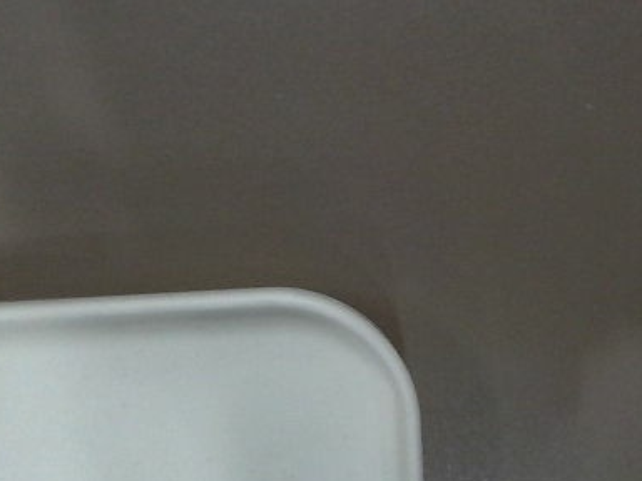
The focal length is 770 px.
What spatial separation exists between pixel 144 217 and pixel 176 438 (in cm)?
5.3

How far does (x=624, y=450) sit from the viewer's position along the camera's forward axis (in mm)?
194

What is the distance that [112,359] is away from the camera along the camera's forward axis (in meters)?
0.187

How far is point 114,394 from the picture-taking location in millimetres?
189

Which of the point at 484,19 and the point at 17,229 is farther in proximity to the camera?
the point at 17,229

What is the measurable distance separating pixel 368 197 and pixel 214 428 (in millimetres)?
66

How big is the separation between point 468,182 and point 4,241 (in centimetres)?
11.1

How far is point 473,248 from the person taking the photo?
183 millimetres

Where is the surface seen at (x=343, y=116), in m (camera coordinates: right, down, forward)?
(0.005, -0.029, 0.177)

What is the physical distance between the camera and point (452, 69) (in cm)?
17.3

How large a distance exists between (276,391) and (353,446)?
0.076 feet

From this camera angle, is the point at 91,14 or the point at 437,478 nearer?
the point at 91,14

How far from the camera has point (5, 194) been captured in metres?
0.188

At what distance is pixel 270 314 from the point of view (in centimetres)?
18.1

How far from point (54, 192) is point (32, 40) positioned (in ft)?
0.115

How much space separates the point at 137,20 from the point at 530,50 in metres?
0.089

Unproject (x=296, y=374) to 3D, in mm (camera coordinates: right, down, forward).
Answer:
(-6, 32, 185)

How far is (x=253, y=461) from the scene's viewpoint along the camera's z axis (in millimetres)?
191

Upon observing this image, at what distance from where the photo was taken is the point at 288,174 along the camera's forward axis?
18.2 cm

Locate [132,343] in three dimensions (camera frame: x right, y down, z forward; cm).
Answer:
(-4.4, 2.4, 18.5)
